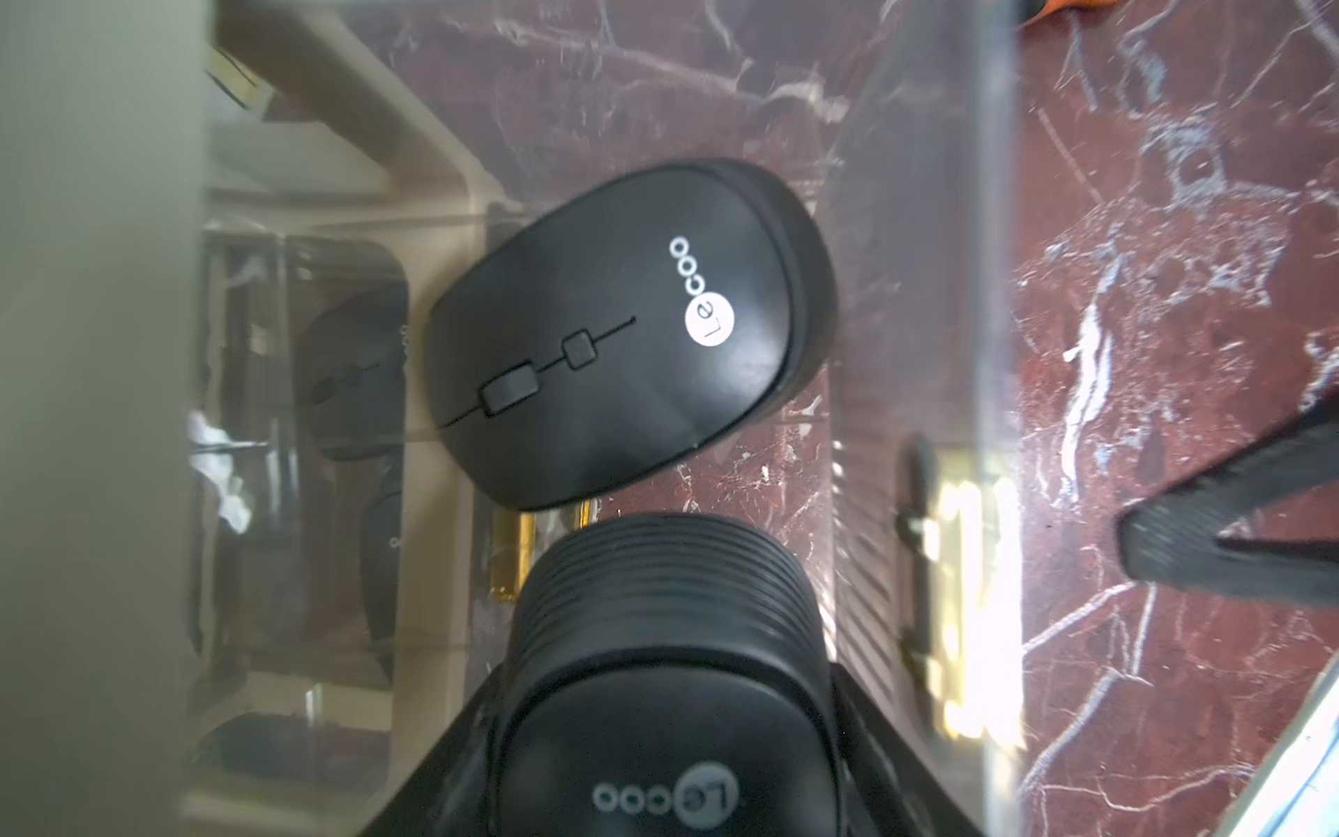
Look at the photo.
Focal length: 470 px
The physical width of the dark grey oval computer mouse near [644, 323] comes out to 5.5 centimetres.
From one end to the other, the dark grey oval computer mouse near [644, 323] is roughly 9.6 centimetres.
